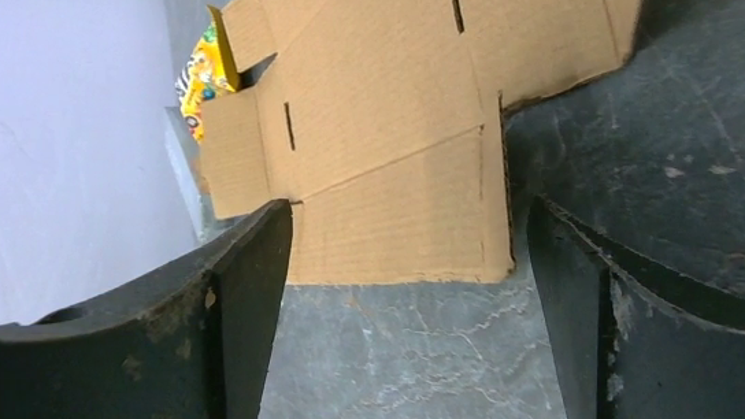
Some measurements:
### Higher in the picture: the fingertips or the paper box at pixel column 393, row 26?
The paper box at pixel column 393, row 26.

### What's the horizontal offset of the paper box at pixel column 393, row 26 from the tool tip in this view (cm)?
0.6 centimetres left.

